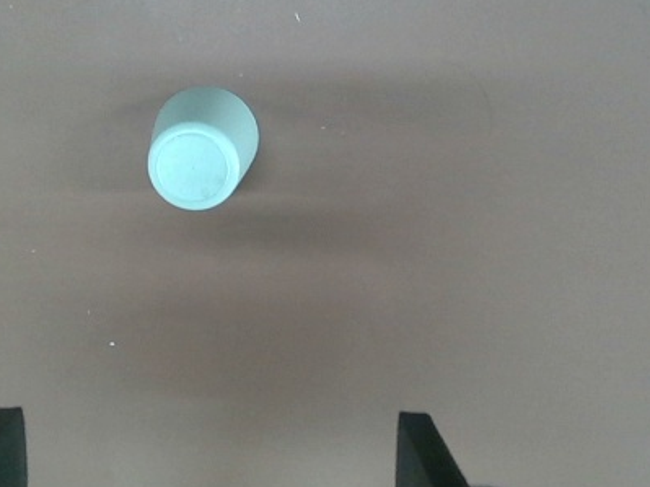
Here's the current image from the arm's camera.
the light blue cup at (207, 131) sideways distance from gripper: 0.018 metres left.
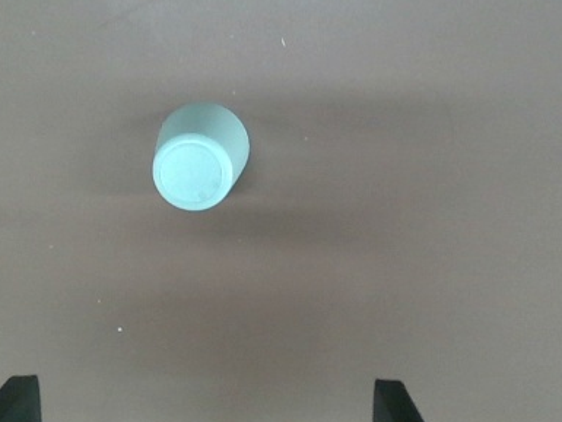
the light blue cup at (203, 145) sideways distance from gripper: 0.019 metres left.
